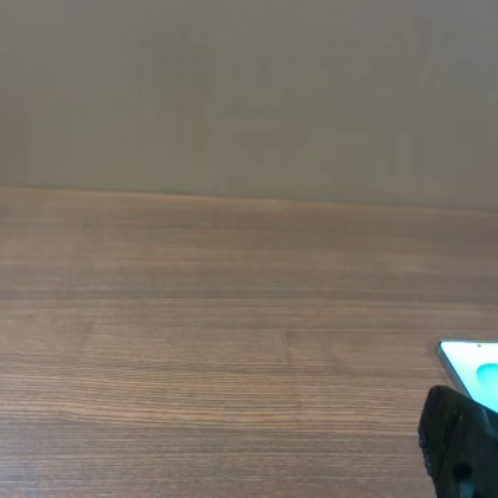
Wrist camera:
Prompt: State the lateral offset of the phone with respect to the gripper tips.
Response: right: 22.3 centimeters

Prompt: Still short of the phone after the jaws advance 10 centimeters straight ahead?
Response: yes

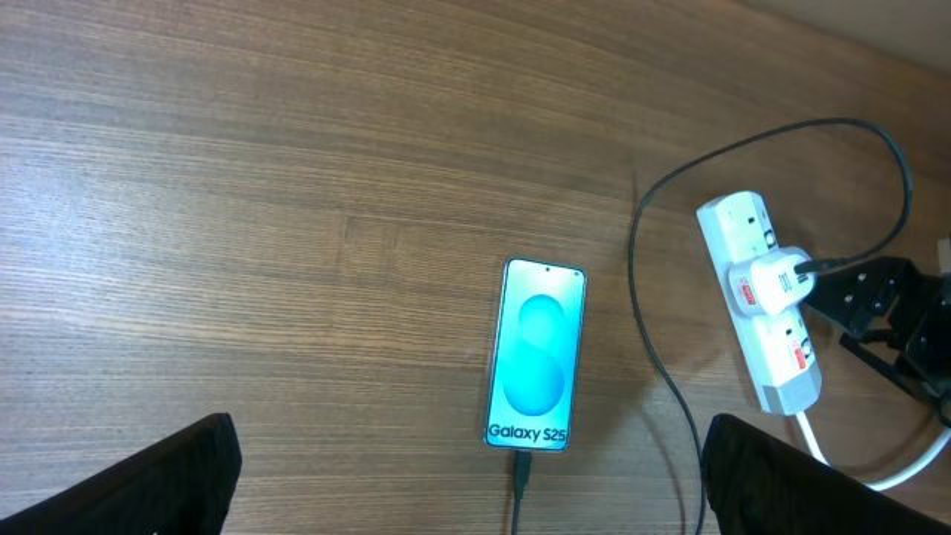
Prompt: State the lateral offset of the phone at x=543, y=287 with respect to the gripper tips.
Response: right: 5.3 centimeters

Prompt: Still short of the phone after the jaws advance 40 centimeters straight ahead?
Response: no

